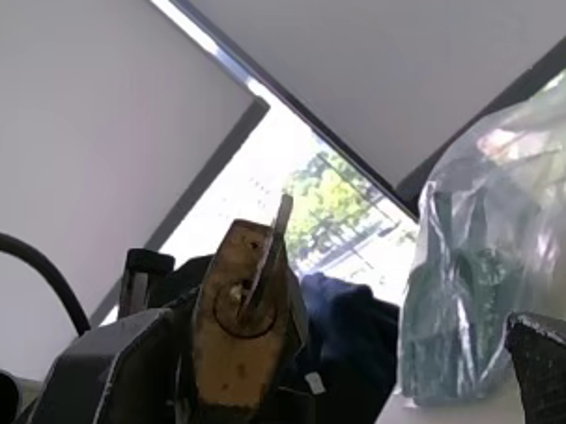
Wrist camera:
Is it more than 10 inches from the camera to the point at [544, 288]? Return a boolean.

true

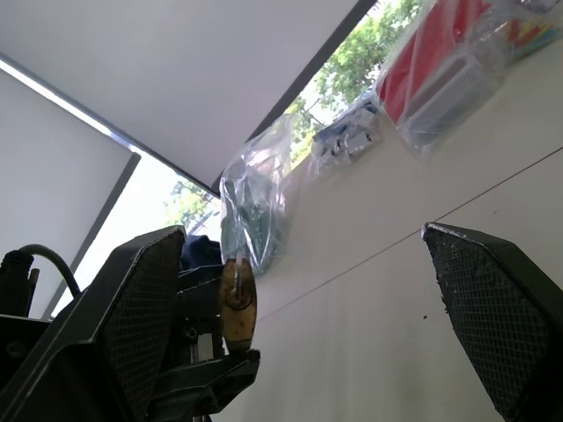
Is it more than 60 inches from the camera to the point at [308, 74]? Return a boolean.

false

